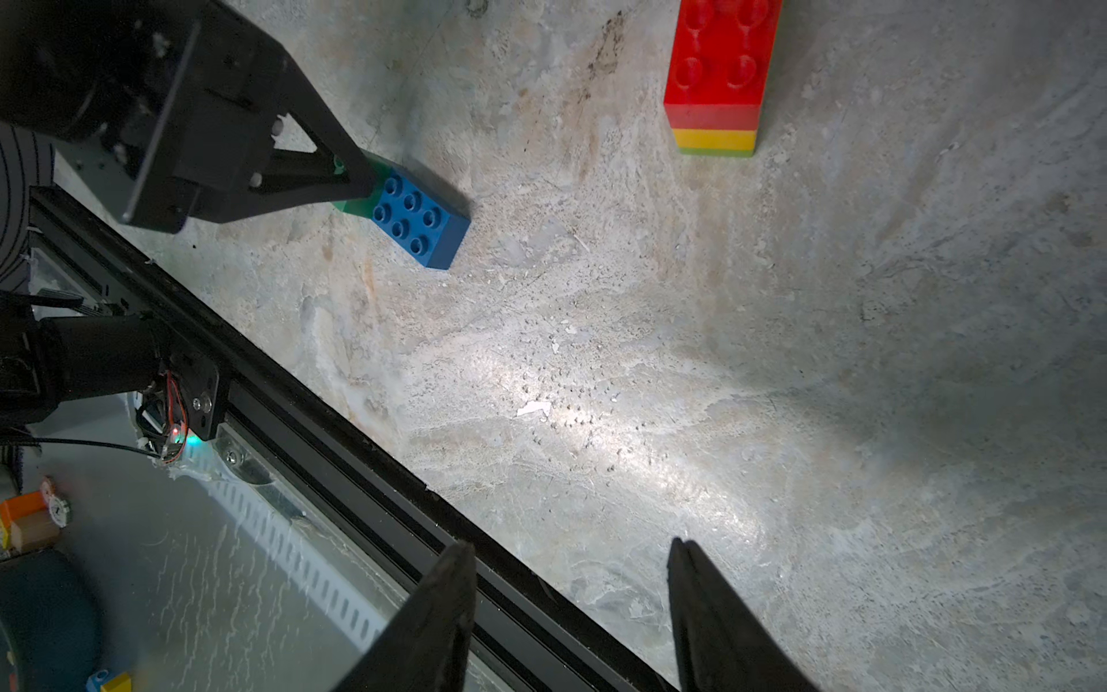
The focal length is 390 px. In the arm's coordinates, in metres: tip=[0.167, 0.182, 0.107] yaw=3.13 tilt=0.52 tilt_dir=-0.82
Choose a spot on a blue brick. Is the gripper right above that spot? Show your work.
Blue brick: at (419, 219)
Where the gripper would land: (642, 429)
Error right in the picture: about -0.120 m
Error up in the picture: about 0.101 m
Picture right, in the arm's axes = (cos(yaw), sin(yaw)) = (cos(3.13), sin(3.13)) = (-1.000, 0.012)
Picture up, in the arm's axes = (-sin(yaw), cos(yaw)) = (-0.012, -1.000)
Move = error right * picture right + error up * picture up = -0.120 * (-1.000, 0.012) + 0.101 * (-0.012, -1.000) = (0.119, -0.102) m
New position = tip + move = (0.167, 0.182) + (0.119, -0.102) = (0.286, 0.080) m
Distance to move = sqrt(0.119^2 + (-0.102)^2) = 0.157 m
Lined up (within 0.02 m)? 0.157 >= 0.02, so no
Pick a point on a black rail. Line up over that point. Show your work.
Black rail: at (372, 455)
Where the gripper would land: (642, 429)
Error right in the picture: about -0.189 m
Error up in the picture: about -0.042 m
Picture right, in the arm's axes = (cos(yaw), sin(yaw)) = (cos(3.13), sin(3.13)) = (-1.000, 0.012)
Picture up, in the arm's axes = (-sin(yaw), cos(yaw)) = (-0.012, -1.000)
Move = error right * picture right + error up * picture up = -0.189 * (-1.000, 0.012) + (-0.042) * (-0.012, -1.000) = (0.190, 0.040) m
New position = tip + move = (0.167, 0.182) + (0.190, 0.040) = (0.357, 0.222) m
Distance to move = sqrt(0.190^2 + 0.040^2) = 0.194 m
Lined up before moving (within 0.02 m)? 0.194 >= 0.02, so no
